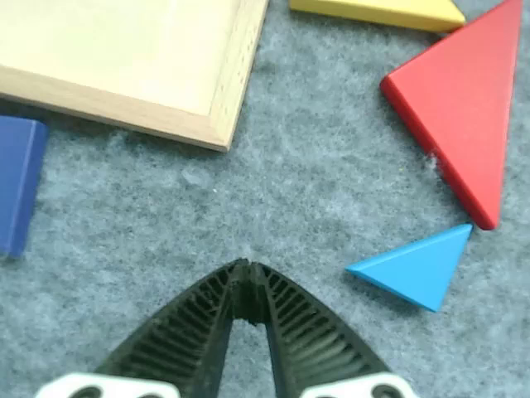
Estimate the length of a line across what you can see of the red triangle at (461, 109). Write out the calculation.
True size ≈ 4.4 cm
Edge pixels: (390, 102), (508, 115)
Size in the image = √((508 − 390)² + (115 − 102)²) = 119 px
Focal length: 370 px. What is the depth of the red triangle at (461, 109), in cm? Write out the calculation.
Distance from the camera = focal length × true size / size in the image = 370 × 4.4 / 119 = 13.7 cm
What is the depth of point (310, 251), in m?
0.136
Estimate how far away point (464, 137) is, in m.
0.138
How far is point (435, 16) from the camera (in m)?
0.144
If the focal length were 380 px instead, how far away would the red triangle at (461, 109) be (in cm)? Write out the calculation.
Distance from the camera = focal length × true size / size in the image = 380 × 4.4 / 119 = 14.1 cm
